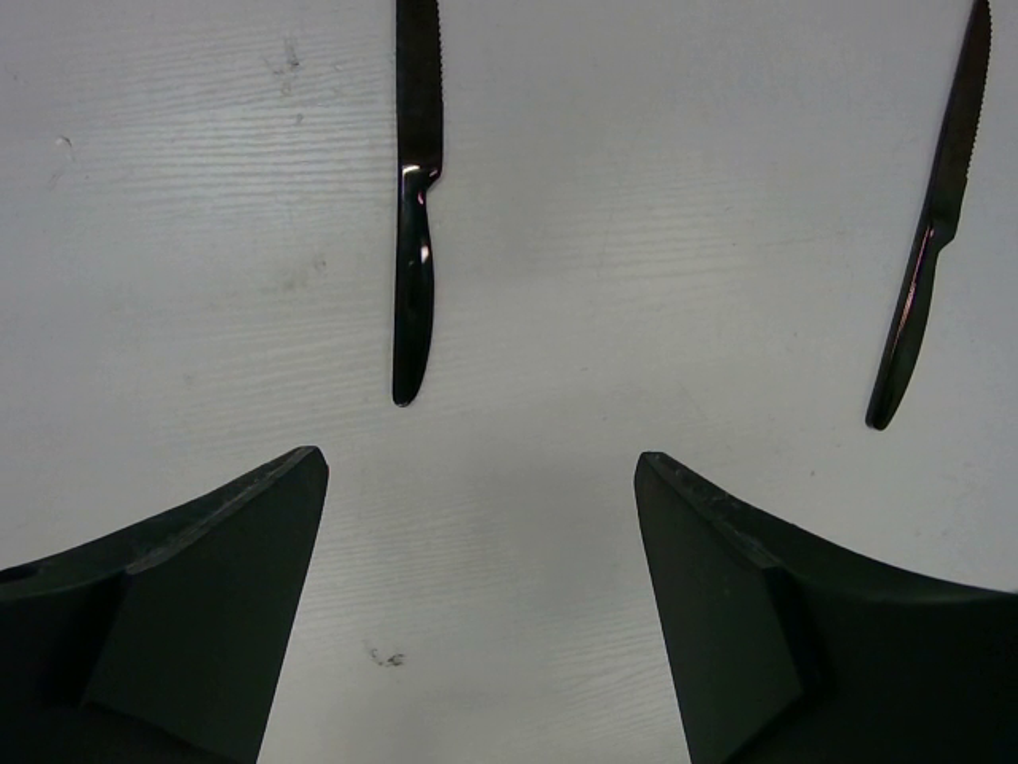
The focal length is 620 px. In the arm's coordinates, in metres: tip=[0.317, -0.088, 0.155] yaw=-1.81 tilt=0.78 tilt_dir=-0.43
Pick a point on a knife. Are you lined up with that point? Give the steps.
Knife: at (948, 179)
Spot straight below the gripper: (435, 394)
Error right in the picture ≈ 0.254 m
Error up in the picture ≈ 0.104 m
Picture right, in the arm's axes = (cos(yaw), sin(yaw)) = (cos(-1.81), sin(-1.81)) = (-0.237, -0.972)
Picture up, in the arm's axes = (-sin(yaw), cos(yaw)) = (0.972, -0.237)
Move = error right · picture right + error up · picture up = 0.254 · (-0.237, -0.972) + 0.104 · (0.972, -0.237) = (0.041, -0.272) m
Goal = tip + move = (0.317, -0.088) + (0.041, -0.272) = (0.358, -0.360) m
Length of the move = √(0.041² + (-0.272)²) = 0.275 m
Lined up (within 0.02 m)? 0.275 ≥ 0.02, so no
